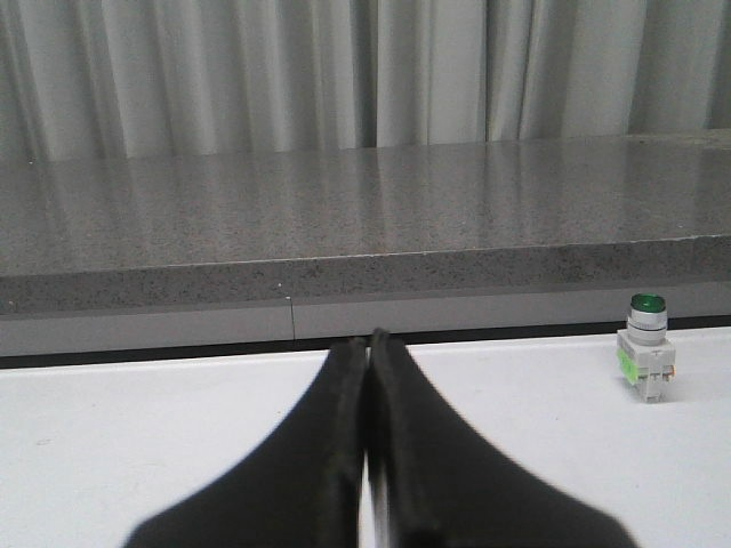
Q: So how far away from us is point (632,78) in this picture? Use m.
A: approx. 1.110m
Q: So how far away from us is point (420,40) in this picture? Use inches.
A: approx. 42.3in
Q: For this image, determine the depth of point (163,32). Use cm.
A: approx. 107.0cm
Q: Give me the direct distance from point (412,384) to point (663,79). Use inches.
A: approx. 50.3in
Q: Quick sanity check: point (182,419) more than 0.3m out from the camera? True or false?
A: true
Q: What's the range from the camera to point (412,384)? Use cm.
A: approx. 9.8cm
